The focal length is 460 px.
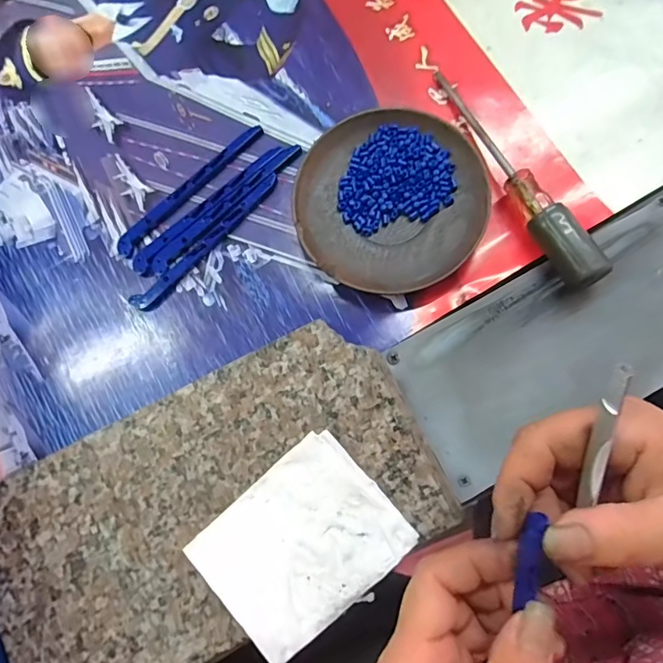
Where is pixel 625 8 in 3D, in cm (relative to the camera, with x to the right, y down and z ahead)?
(19.4, -21.3, 30.5)

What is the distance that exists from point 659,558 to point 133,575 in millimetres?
240

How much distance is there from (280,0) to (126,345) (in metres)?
0.261

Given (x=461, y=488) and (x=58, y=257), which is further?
(x=58, y=257)

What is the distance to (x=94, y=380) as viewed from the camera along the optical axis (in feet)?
0.945

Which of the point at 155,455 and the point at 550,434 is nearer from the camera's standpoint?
the point at 550,434

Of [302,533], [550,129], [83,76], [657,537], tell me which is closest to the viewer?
[657,537]

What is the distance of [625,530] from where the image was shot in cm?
16.4

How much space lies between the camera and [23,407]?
28.9cm

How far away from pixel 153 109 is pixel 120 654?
12.97 inches

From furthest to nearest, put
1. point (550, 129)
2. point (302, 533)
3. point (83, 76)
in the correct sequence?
1. point (83, 76)
2. point (550, 129)
3. point (302, 533)

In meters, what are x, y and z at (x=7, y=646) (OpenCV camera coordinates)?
(-0.170, 0.165, 0.242)

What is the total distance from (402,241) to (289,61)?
0.151 metres

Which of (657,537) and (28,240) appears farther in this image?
(28,240)

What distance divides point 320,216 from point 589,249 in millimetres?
154

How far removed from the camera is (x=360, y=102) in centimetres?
30.7

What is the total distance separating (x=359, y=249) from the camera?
0.931ft

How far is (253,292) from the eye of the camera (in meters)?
0.290

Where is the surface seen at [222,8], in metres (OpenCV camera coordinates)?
(-0.077, -0.229, 0.328)

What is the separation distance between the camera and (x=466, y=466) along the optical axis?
25.7cm

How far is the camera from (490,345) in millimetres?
266

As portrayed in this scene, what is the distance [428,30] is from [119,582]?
0.386 meters

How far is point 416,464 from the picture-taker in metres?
0.245
